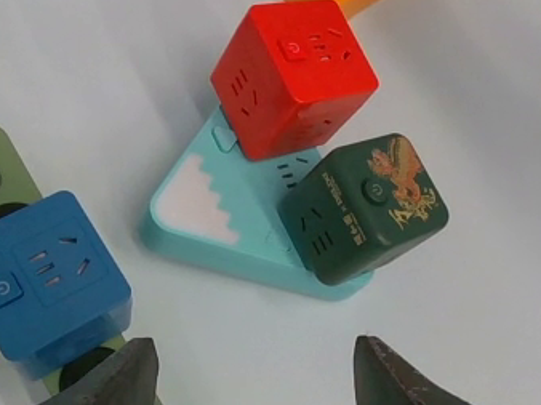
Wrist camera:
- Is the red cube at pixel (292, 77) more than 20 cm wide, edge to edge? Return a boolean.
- False
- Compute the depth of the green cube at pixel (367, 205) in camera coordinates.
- 30.1 cm, roughly.
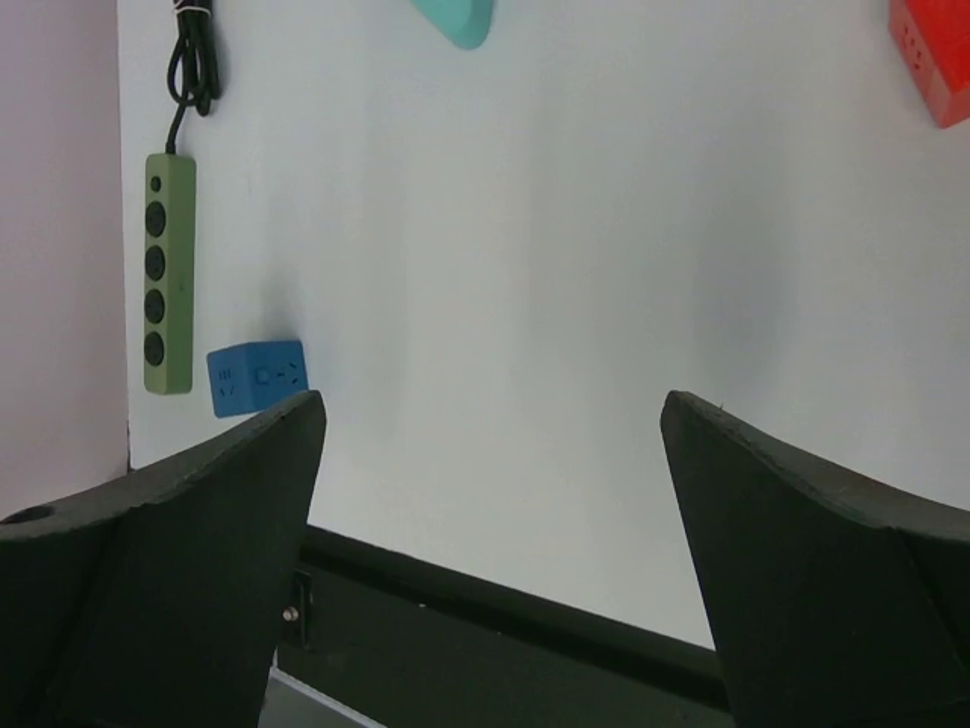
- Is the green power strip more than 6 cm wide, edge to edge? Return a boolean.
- False
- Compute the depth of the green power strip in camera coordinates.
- 61.0 cm, roughly.
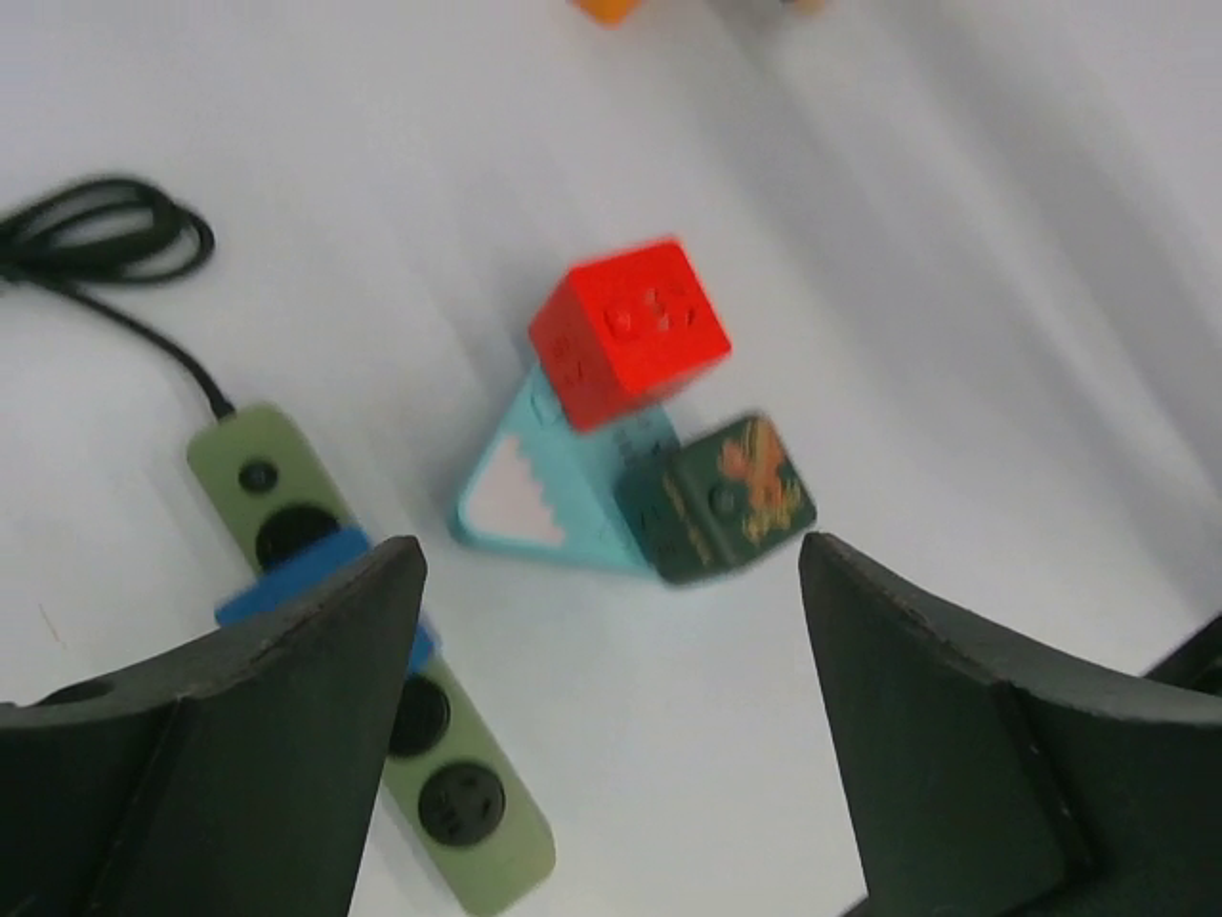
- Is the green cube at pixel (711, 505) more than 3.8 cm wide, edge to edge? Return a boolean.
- True
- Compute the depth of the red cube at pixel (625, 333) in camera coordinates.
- 30.2 cm, roughly.
